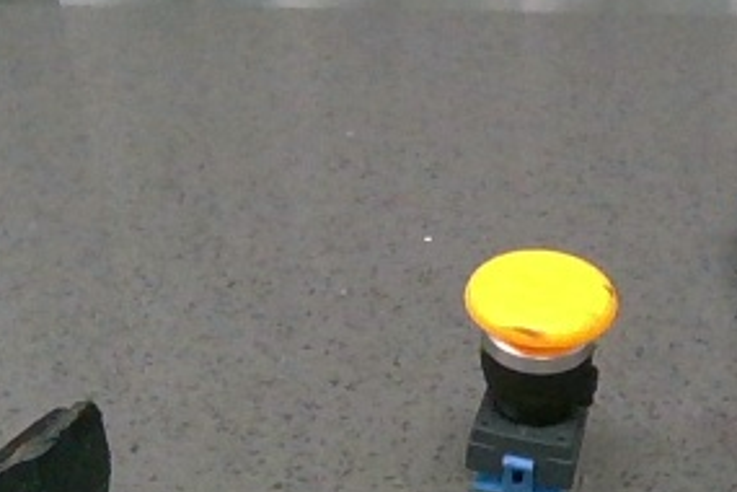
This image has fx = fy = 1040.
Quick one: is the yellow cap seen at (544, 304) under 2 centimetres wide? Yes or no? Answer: No.
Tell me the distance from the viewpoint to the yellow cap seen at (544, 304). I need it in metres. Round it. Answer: Approximately 0.26 metres.
